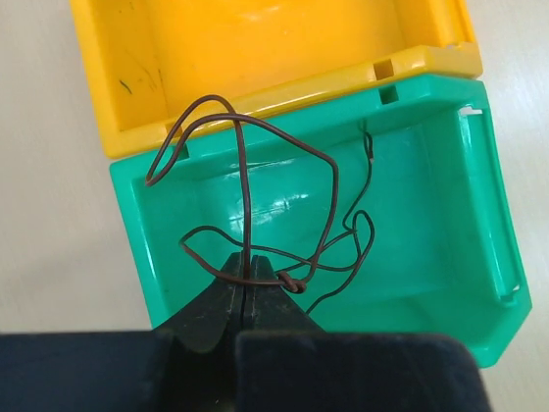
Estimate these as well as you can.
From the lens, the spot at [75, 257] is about twenty-six centimetres away.
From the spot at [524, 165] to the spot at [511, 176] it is one centimetre.
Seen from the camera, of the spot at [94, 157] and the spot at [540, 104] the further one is the spot at [94, 157].
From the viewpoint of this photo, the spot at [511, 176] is twenty-two centimetres away.
